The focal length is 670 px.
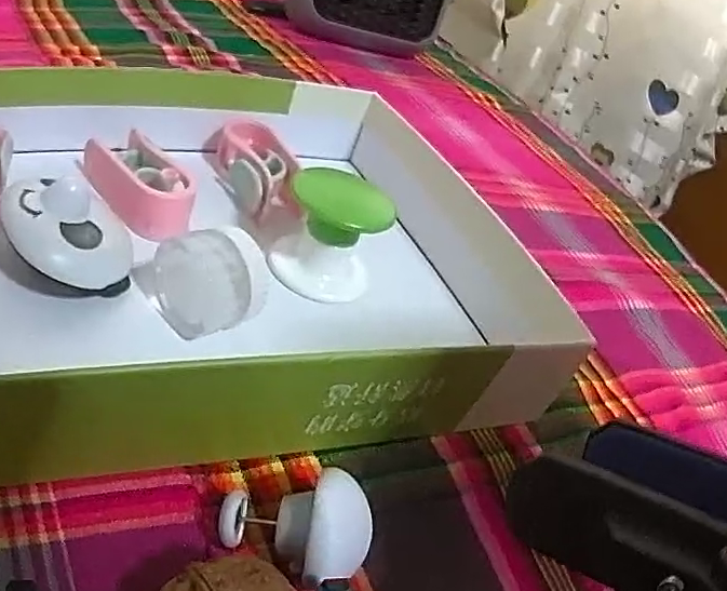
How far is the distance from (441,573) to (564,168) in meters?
0.33

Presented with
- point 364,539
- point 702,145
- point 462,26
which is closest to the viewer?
point 364,539

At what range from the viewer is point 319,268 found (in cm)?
20.9

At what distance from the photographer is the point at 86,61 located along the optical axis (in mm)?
302

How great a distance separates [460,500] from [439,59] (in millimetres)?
436

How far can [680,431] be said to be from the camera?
239 millimetres

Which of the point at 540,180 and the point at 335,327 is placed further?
the point at 540,180

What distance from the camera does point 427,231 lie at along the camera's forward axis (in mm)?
250

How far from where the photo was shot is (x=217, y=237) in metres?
0.17

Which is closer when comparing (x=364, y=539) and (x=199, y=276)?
(x=364, y=539)

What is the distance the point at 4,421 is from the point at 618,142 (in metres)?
0.96

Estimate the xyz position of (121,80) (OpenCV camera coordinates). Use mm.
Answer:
(-81, -80, 219)

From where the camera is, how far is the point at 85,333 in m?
0.16

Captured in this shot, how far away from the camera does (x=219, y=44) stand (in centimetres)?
38.1

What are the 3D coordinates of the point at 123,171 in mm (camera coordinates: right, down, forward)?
(-72, -41, 197)

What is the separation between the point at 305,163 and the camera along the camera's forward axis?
0.903 ft

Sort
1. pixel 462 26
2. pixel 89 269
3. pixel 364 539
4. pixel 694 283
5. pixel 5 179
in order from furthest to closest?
1. pixel 462 26
2. pixel 694 283
3. pixel 5 179
4. pixel 89 269
5. pixel 364 539

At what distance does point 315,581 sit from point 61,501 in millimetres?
57

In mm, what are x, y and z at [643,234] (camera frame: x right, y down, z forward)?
(174, -43, 386)

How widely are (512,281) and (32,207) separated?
146mm

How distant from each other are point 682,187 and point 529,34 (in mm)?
425

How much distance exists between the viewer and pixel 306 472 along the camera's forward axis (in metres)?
0.15

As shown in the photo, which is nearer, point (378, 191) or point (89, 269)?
point (89, 269)
